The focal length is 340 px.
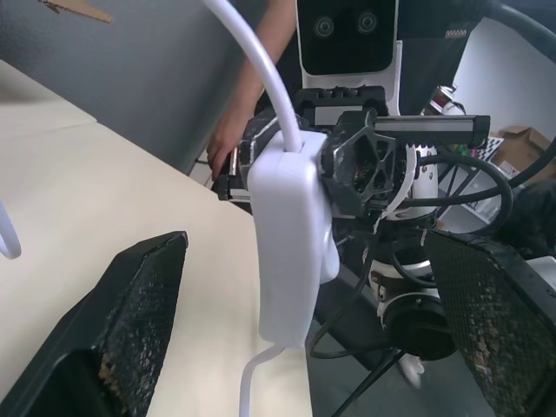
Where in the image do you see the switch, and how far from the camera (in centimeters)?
[291,239], 7.5 centimeters

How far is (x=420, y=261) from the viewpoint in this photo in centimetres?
27.2

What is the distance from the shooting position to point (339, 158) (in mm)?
75

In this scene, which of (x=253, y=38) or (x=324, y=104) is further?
(x=324, y=104)

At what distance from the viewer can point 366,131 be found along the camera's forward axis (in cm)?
9.0

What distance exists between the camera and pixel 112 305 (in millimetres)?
62

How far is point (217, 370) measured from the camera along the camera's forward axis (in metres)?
0.277

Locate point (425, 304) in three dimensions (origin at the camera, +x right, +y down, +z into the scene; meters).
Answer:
(0.114, 0.073, 0.264)

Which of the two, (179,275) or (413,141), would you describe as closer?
(179,275)

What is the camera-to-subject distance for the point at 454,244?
86 mm

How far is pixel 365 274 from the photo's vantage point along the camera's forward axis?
0.288 meters

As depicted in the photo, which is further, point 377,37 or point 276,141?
point 377,37

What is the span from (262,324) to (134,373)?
0.120 feet

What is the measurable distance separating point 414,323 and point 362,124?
0.225 meters

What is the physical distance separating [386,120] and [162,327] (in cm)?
10.0

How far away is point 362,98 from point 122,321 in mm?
124

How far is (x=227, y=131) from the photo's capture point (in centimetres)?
66.1

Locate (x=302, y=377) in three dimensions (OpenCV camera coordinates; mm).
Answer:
(23, 160, 324)
